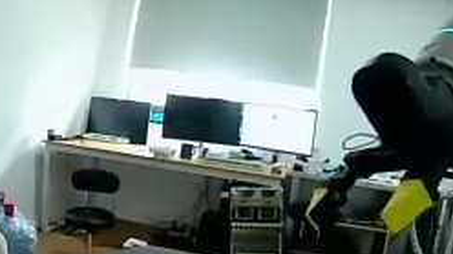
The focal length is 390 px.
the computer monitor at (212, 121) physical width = 34 cm
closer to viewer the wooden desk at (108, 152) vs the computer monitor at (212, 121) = the wooden desk
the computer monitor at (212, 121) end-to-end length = 58 cm
